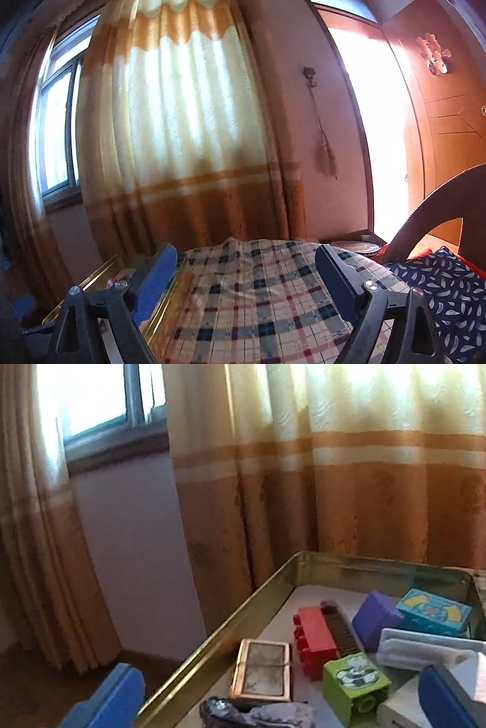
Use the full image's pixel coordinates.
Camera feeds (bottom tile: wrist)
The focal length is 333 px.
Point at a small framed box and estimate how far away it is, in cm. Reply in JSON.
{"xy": [263, 671], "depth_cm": 23.5}
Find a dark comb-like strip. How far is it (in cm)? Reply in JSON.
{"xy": [341, 630], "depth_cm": 26.3}
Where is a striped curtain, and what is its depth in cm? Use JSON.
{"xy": [371, 390], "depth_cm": 59.0}
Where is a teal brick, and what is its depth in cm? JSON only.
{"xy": [433, 610], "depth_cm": 26.5}
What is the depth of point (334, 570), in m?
0.370
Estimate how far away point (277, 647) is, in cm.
26.1
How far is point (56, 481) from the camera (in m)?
0.943
